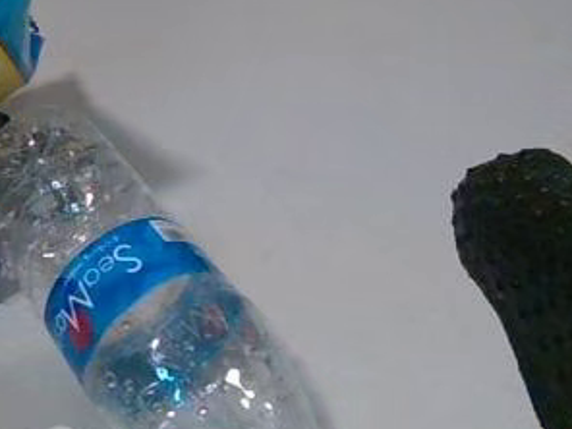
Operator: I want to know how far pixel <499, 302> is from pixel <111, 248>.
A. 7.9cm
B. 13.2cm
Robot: B. 13.2cm
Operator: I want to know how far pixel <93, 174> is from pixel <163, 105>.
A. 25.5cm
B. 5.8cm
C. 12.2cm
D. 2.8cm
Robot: C. 12.2cm
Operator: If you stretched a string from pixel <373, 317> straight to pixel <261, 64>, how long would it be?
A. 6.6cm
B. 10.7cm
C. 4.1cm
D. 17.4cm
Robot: D. 17.4cm
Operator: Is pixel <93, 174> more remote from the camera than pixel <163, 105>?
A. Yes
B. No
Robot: B. No
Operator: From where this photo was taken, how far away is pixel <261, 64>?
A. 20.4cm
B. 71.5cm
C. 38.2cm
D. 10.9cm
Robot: C. 38.2cm
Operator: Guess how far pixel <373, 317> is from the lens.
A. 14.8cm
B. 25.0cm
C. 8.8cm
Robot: B. 25.0cm
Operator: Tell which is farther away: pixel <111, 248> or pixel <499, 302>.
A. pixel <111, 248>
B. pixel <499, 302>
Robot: A. pixel <111, 248>
